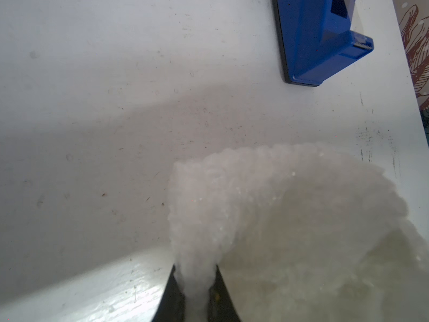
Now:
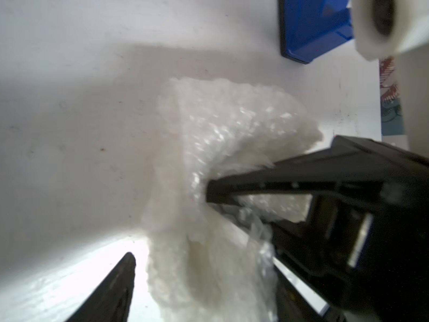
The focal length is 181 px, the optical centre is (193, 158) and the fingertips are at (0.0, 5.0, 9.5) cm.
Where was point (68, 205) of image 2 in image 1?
[72, 250]
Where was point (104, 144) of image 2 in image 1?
[106, 189]
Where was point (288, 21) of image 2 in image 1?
[288, 50]
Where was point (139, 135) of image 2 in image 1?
[139, 178]
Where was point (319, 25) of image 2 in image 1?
[320, 50]
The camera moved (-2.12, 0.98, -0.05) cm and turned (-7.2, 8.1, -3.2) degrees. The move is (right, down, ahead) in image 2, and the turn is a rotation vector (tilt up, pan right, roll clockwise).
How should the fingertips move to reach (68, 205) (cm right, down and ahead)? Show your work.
Match in image 1: (72, 250)
Lens distortion: small
Without the rotation = (72, 250) rotated by (7.2, -8.1, 3.2) degrees = (34, 224)
Parallax in x = 34 − 68 = -34 px
Pixels from centre = 34 − 193 = -159 px
Depth = (focal length × move right − pixels from centre × move ahead) ÷ parallax = (181 × (-2.12) − (-159) × (-0.05)) ÷ (-34) = (-383.72 − 7.95) ÷ (-34) = -391.67 ÷ (-34) = 11.5 cm
Right of the camera ≈ -8.0 cm
Down from the camera ≈ 2.8 cm
Offset = (right, down, depth) − fingertips = (-8.0, 2.8, 11.5) − (0.0, 5.0, 9.5) = (-8.0, -2.2, 2.0) cm
Between the fingers? no
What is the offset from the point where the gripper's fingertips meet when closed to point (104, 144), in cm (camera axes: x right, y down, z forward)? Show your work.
Match in image 1: (106, 189)
Lens distortion: small
Without the rotation = (106, 189) rotated by (7.2, -8.1, 3.2) degrees = (72, 162)
Parallax in x = 72 − 104 = -32 px
Pixels from centre = 72 − 193 = -121 px
Depth = (focal length × move right − pixels from centre × move ahead) ÷ parallax = (181 × (-2.12) − (-121) × (-0.05)) ÷ (-32) = (-383.72 − 6.05) ÷ (-32) = -389.77 ÷ (-32) = 12.2 cm
Right of the camera = (x − centre x) × depth ÷ focal length = (104 − 193) × 12.2 ÷ 181 = -6.0 cm
Down from the camera = (y − centre y) × depth ÷ focal length = (144 − 158) × 12.2 ÷ 181 = -0.9 cm
Offset = (right, down, depth) − fingertips = (-6.0, -0.9, 12.2) − (0.0, 5.0, 9.5) = (-6.0, -5.9, 2.7) cm
Between the fingers? no
